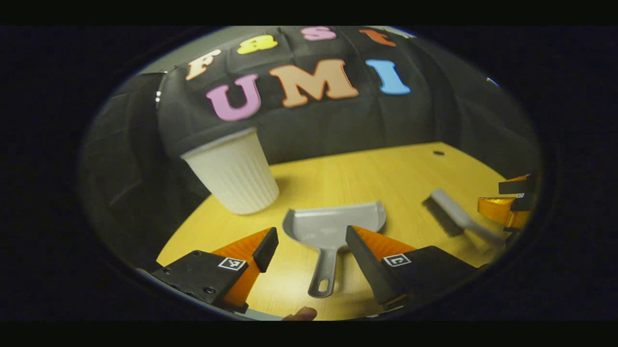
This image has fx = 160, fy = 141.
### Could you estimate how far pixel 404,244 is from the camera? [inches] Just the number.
4

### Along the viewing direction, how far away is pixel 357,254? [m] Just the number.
0.11

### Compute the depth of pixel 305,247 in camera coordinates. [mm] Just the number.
236

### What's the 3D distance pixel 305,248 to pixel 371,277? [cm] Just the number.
18

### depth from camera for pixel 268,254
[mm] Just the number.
116

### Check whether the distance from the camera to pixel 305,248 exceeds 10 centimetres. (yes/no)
yes

